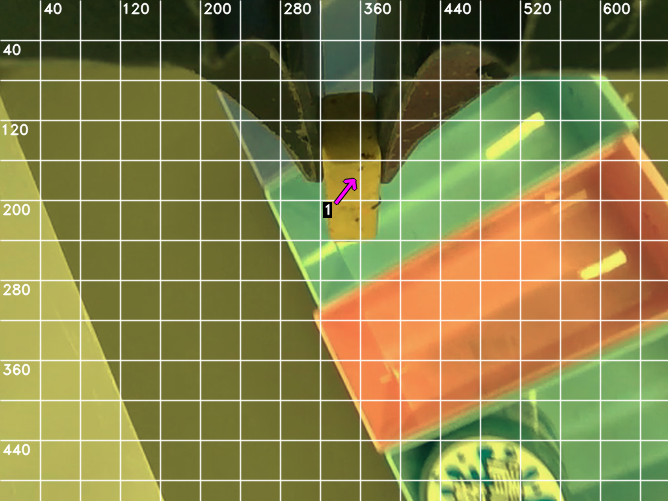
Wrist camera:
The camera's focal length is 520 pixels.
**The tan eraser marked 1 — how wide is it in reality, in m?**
0.014

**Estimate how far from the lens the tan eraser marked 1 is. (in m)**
0.129

